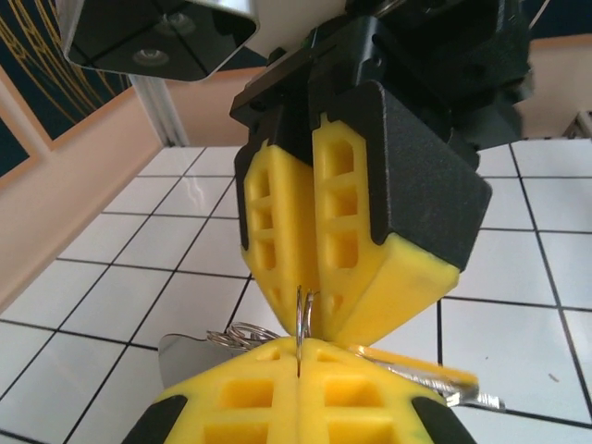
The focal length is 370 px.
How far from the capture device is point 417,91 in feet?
0.36

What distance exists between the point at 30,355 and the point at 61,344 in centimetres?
3.3

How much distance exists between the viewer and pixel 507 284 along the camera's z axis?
1.139 ft

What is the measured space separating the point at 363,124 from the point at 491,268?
0.34 meters

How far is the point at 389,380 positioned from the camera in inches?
2.73

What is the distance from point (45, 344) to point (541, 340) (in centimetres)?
48.8

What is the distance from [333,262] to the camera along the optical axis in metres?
0.10

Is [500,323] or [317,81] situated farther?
[500,323]

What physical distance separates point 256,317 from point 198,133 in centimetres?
51.6

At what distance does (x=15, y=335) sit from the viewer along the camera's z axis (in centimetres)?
41.2

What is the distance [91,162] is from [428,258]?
0.65 meters

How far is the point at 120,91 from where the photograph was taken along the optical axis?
661 mm

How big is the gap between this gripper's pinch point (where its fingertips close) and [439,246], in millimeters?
46

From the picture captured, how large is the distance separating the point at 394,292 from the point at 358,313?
0.035ft

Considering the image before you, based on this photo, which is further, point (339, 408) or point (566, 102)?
point (566, 102)

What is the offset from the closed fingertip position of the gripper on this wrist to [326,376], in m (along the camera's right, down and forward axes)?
(0.005, -0.004, -0.023)

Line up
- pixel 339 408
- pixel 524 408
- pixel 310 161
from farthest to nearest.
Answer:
pixel 524 408 → pixel 310 161 → pixel 339 408

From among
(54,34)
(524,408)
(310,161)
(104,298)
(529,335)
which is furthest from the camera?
(54,34)

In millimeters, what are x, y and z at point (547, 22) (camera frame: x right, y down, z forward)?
(343, -273, 492)

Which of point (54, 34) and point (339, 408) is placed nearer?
point (339, 408)

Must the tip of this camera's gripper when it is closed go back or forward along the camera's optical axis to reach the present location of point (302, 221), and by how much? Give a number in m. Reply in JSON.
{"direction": "forward", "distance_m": 0.026}

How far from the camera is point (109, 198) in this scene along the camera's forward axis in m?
0.61

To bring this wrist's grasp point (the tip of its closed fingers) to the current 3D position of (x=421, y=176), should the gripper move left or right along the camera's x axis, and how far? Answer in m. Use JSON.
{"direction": "right", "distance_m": 0.031}

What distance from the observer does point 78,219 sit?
57.5cm

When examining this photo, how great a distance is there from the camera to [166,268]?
45.1cm

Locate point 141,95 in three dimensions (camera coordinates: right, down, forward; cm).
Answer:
(-29.6, -24.8, 70.3)

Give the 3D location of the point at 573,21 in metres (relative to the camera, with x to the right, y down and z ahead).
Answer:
(0.373, -0.270, 0.484)
